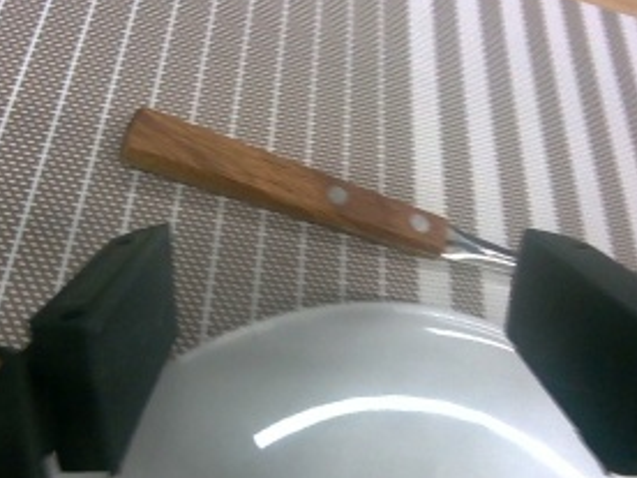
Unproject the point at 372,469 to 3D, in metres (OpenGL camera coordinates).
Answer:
(0.013, -0.058, -0.125)

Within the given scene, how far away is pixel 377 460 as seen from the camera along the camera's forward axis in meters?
0.13

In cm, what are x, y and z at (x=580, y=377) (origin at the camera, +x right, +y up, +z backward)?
(4.2, -2.3, -8.2)

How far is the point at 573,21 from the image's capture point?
235 millimetres

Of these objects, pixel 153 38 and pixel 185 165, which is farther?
pixel 153 38

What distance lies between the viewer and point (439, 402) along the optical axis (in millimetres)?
131

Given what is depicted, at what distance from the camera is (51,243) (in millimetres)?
130

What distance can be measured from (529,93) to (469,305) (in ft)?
0.33

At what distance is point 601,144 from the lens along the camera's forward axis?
8.12 inches

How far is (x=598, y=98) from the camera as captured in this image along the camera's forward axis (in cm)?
21.8

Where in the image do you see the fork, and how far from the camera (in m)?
(317, 190), 0.145 m

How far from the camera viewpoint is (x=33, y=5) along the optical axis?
157 millimetres

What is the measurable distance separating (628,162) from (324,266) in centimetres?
14.2

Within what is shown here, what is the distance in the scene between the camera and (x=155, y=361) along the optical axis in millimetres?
87

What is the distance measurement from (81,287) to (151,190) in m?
0.07

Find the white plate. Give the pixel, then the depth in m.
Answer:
[363,428], 0.127 m

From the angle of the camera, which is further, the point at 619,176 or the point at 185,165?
the point at 619,176

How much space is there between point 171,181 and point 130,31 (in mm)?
58
